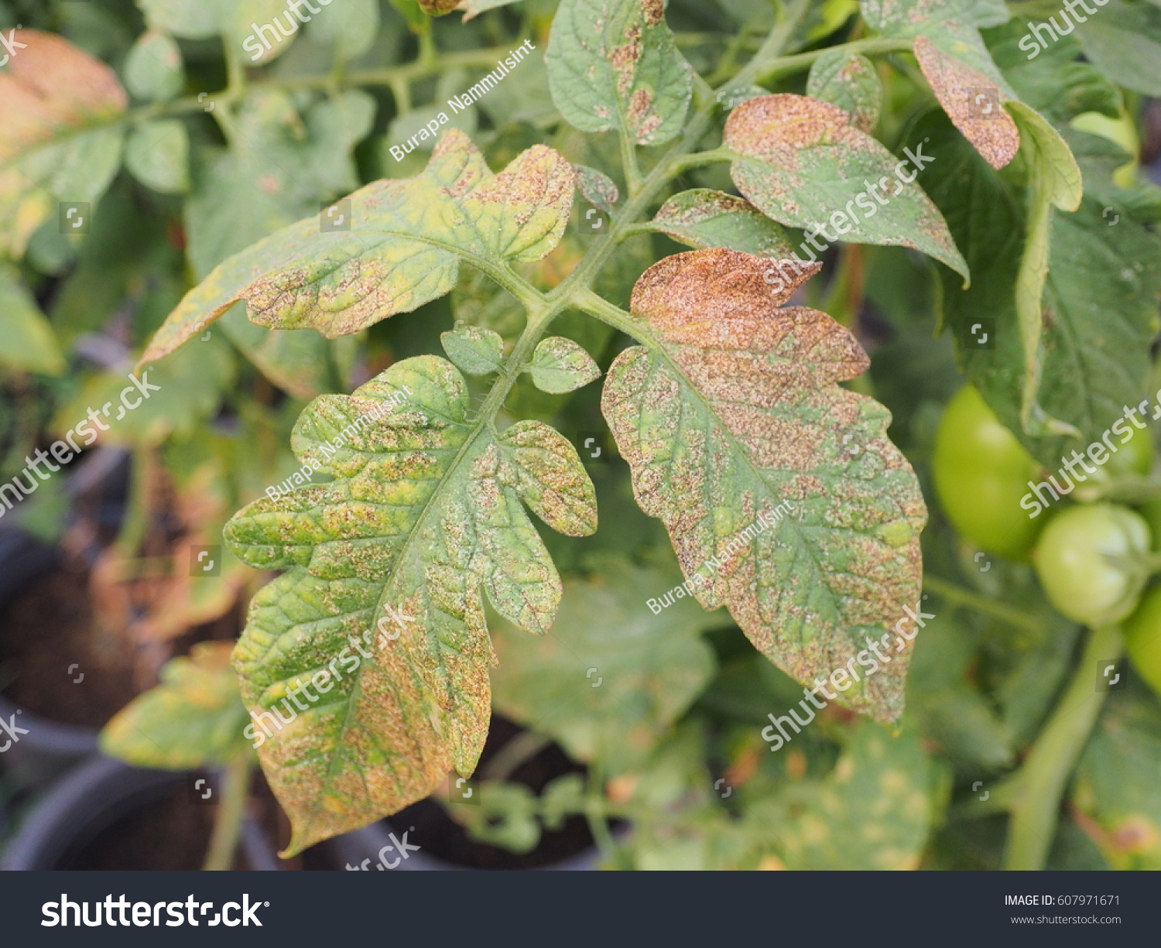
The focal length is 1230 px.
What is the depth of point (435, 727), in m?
0.20
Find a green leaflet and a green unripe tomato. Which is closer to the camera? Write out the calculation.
Green leaflet: at (396, 590), depth ≈ 20.0 cm
Green unripe tomato: at (984, 477), depth ≈ 28.8 cm
Comparison: 20.0 < 28.8
Answer: green leaflet
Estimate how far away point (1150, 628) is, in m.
0.28
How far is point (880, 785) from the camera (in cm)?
32.0
